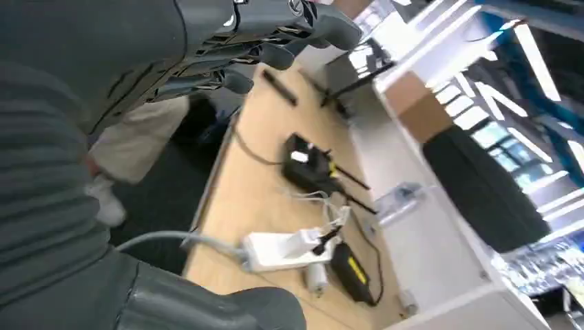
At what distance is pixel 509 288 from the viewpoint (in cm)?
47.2

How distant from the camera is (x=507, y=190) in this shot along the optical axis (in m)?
0.564

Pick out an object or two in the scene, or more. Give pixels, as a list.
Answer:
- white power strip (286, 249)
